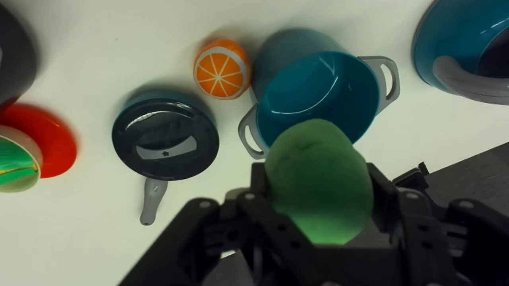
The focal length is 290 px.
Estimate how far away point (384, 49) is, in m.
0.323
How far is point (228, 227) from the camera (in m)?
0.116
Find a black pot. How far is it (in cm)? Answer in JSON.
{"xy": [14, 67], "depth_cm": 22.7}
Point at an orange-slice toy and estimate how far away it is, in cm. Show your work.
Location: (220, 71)
Endpoints: (222, 39), (222, 99)
Size in pixels = 99 − 39 = 60 px
Actual size ≈ 5.4 cm
Depth = focal length × actual size ÷ size in pixels = 290 × 5.4 ÷ 60 = 26.1 cm
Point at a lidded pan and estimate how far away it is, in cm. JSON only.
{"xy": [166, 135], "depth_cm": 30.6}
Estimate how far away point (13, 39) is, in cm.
23.1
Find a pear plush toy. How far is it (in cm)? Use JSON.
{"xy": [318, 178], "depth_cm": 14.1}
